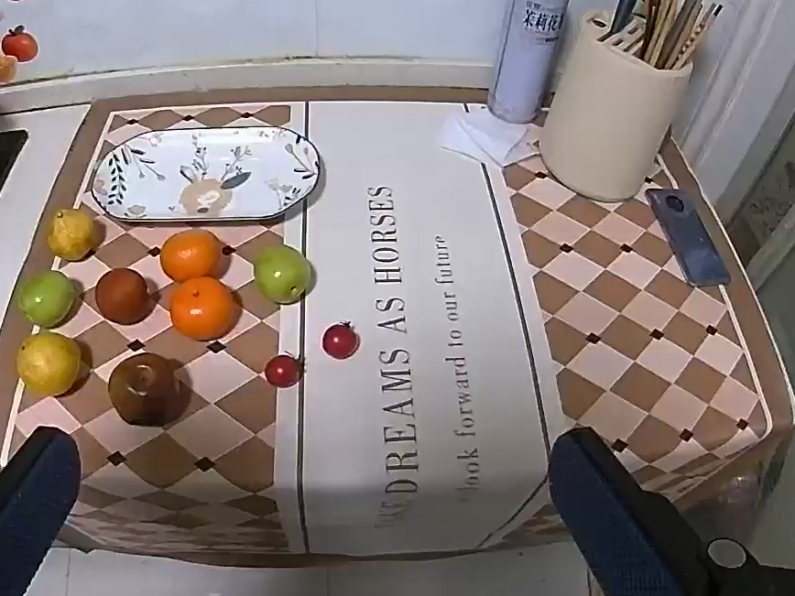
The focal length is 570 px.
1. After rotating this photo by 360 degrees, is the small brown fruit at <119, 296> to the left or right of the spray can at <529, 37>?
left
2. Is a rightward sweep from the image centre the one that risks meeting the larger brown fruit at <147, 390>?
no
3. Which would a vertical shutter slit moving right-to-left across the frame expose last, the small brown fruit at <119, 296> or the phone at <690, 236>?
the small brown fruit
